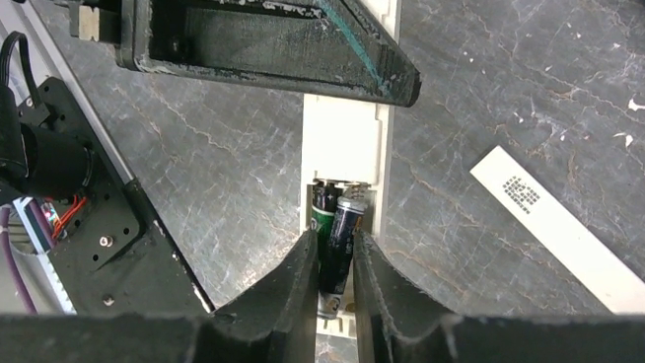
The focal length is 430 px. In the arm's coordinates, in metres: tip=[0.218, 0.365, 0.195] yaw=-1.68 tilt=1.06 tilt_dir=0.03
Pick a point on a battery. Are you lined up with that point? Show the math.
Battery: pixel (341, 234)
Where the gripper would land, going straight down: (336, 238)
Error right in the picture ~ 0.003 m
Error up in the picture ~ 0.001 m
Picture right, in the arm's axes = (cos(yaw), sin(yaw)) = (cos(-1.68), sin(-1.68)) = (-0.109, -0.994)
Picture up, in the arm's axes = (-sin(yaw), cos(yaw)) = (0.994, -0.109)
Move = error right * picture right + error up * picture up = 0.003 * (-0.109, -0.994) + 0.001 * (0.994, -0.109) = (0.001, -0.003) m
Target = tip + move = (0.218, 0.365) + (0.001, -0.003) = (0.219, 0.362) m
Distance to move = sqrt(0.001**2 + (-0.003)**2) = 0.003 m
Lined up (within 0.02 m)? 0.003 < 0.02, so yes
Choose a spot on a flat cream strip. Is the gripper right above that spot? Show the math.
Flat cream strip: pixel (566, 231)
Where the gripper would land, going straight down: (336, 238)
Error right in the picture ~ 0.119 m
Error up in the picture ~ 0.010 m
Picture right, in the arm's axes = (cos(yaw), sin(yaw)) = (cos(-1.68), sin(-1.68)) = (-0.109, -0.994)
Picture up, in the arm's axes = (-sin(yaw), cos(yaw)) = (0.994, -0.109)
Move = error right * picture right + error up * picture up = 0.119 * (-0.109, -0.994) + 0.010 * (0.994, -0.109) = (-0.003, -0.119) m
Target = tip + move = (0.218, 0.365) + (-0.003, -0.119) = (0.215, 0.246) m
Distance to move = sqrt((-0.003)**2 + (-0.119)**2) = 0.119 m
Lined up (within 0.02 m)? 0.119 >= 0.02, so no
